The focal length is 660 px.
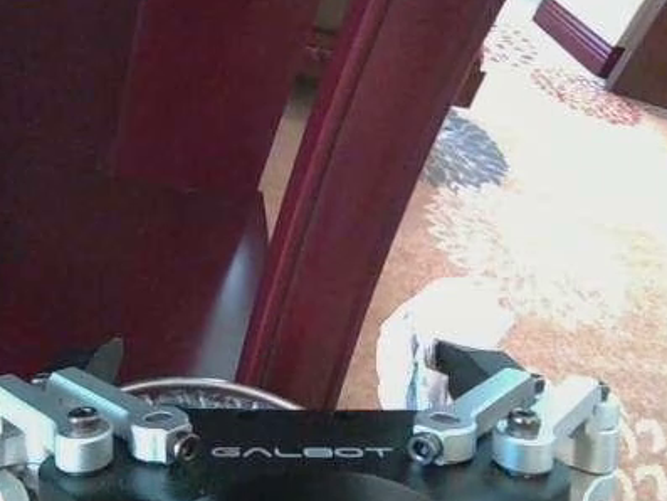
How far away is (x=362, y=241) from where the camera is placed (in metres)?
0.40

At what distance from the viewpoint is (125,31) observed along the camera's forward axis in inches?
25.77

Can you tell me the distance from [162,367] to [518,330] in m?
0.51

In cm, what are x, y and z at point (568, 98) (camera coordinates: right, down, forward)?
(57.6, -37.9, 167.9)

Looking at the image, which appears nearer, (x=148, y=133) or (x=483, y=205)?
(x=148, y=133)

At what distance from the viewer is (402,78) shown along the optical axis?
13.47 inches

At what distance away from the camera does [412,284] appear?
2.968ft

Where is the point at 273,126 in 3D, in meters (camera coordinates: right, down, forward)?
(-0.070, -0.144, 0.753)

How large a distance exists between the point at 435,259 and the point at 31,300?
563 mm

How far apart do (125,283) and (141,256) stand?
4.5 cm

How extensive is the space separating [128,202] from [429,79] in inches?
19.02

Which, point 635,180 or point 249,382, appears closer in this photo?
point 249,382

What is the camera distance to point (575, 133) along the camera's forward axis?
151.0 centimetres

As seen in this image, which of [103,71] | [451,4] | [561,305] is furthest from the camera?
[561,305]

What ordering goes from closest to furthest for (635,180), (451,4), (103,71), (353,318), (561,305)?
(451,4)
(353,318)
(103,71)
(561,305)
(635,180)

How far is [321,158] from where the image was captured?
0.37 meters

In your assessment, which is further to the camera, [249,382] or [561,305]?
[561,305]

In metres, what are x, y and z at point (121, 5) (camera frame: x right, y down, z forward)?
(-0.217, -0.252, 0.638)

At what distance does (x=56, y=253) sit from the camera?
2.101 ft

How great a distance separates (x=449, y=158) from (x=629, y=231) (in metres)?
0.33

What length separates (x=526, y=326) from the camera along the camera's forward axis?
912mm

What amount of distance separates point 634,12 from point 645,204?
0.73 m

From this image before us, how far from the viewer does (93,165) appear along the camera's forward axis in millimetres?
744
